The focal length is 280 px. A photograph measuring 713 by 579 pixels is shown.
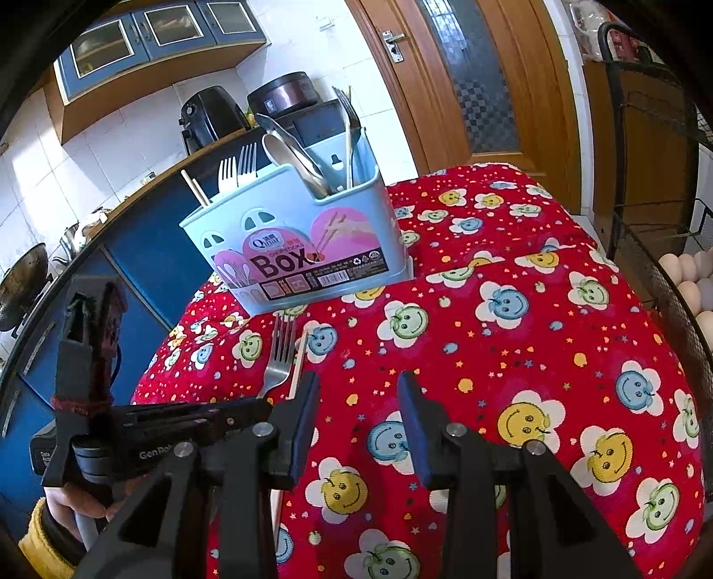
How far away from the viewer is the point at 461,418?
135 millimetres

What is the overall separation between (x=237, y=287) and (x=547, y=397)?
27.9cm

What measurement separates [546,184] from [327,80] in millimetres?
1209

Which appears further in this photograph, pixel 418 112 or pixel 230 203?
pixel 418 112

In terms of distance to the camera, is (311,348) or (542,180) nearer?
(311,348)

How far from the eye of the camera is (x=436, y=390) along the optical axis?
155mm

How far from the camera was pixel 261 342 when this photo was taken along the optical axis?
242mm

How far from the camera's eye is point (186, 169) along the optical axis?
56.4cm

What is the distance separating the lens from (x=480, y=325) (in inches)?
6.79

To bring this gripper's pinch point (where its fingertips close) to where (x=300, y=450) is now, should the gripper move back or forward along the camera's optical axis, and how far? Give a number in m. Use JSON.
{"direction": "back", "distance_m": 0.053}

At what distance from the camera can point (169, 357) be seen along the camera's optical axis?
1.001ft

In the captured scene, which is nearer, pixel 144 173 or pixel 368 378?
pixel 368 378

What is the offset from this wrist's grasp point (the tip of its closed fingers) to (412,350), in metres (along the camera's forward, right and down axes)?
(0.055, 0.037, -0.009)

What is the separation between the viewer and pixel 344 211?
0.193m

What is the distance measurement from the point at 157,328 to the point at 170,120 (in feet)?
3.431

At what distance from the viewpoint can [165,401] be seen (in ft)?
0.818

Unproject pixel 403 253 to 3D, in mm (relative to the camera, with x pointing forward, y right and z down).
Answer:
(233, 41, -49)

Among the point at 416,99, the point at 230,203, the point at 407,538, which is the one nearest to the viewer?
the point at 407,538

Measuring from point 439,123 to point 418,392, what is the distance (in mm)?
1355

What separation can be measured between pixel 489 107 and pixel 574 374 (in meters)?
1.302

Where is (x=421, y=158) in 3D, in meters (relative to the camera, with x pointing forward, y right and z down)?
(1.208, 0.323, -0.766)

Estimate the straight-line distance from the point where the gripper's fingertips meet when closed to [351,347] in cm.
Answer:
8.0

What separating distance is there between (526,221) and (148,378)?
0.513 meters

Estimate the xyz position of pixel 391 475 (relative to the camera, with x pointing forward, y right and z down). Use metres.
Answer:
(0.128, 0.019, 0.089)

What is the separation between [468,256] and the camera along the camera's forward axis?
0.235 metres

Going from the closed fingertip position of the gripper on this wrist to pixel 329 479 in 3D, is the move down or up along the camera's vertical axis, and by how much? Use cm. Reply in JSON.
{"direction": "down", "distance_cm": 6.4}

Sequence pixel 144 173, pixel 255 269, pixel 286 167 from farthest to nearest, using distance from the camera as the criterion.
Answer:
pixel 144 173 → pixel 255 269 → pixel 286 167
